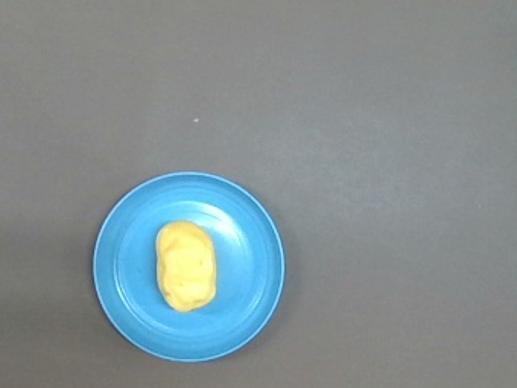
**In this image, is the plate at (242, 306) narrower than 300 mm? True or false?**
True

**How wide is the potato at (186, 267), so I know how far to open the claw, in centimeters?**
5.9 cm

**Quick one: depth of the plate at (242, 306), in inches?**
24.7 in

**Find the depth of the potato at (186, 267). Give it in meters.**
0.583 m

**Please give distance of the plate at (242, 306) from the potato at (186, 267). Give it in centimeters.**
8.4 cm

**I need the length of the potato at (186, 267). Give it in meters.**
0.093 m

